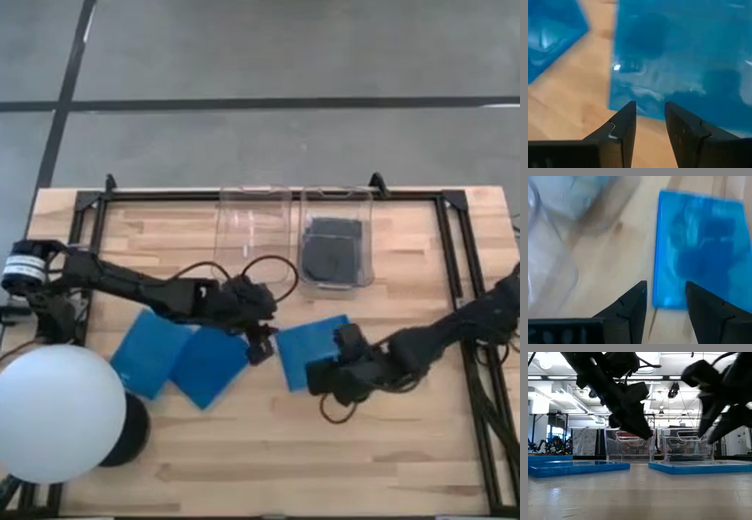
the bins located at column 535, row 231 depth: 20.1 centimeters
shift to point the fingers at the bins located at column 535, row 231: left: 16.9 centimeters, then up: 2.4 centimeters
